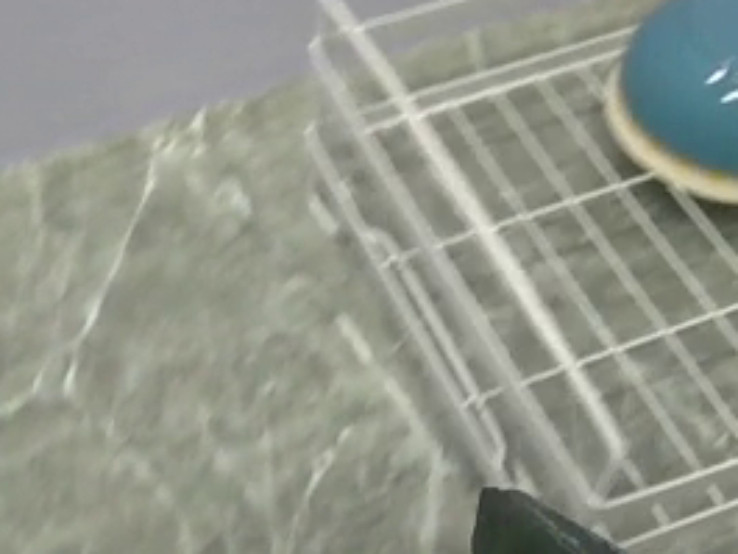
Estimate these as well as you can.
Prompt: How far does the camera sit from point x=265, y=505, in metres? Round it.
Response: ~0.49 metres

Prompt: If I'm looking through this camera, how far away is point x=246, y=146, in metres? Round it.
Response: ~0.63 metres

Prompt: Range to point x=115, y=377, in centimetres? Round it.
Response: ~53 centimetres

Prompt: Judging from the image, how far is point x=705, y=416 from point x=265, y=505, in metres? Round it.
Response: ~0.22 metres

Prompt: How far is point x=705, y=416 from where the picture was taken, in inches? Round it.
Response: ~21 inches

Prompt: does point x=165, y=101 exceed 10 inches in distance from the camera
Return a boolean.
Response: true

